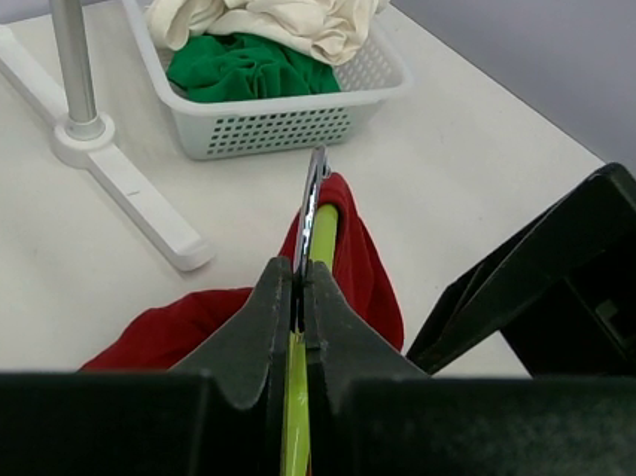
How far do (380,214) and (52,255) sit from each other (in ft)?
1.026

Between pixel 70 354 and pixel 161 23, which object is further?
pixel 161 23

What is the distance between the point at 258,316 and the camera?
104mm

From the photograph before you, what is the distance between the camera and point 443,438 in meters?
0.033

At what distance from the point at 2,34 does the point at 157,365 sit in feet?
1.450

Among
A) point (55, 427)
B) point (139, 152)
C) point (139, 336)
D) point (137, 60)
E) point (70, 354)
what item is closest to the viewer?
point (55, 427)

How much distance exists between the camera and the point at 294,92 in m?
0.573

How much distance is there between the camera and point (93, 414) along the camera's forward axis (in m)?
0.033

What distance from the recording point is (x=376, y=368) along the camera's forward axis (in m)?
0.082

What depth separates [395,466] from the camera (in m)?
0.032

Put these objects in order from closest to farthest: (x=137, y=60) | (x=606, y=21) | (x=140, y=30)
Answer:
(x=140, y=30) < (x=137, y=60) < (x=606, y=21)

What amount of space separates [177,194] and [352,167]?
0.632 feet

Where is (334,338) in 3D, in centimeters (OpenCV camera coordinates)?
(0.3, 1.6, 9.4)

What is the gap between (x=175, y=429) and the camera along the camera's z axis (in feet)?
0.107

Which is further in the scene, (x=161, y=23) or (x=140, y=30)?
(x=161, y=23)

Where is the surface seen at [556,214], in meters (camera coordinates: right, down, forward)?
(0.079, -0.008, 0.193)

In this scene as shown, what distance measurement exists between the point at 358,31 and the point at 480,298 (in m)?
0.468

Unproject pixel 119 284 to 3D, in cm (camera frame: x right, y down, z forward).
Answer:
(-16.5, 3.9, 48.3)

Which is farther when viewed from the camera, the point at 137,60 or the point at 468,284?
the point at 137,60

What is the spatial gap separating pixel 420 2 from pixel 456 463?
0.991 metres

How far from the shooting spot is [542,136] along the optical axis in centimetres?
75.8

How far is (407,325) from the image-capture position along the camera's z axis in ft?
1.731

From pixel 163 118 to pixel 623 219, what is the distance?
20.48 inches
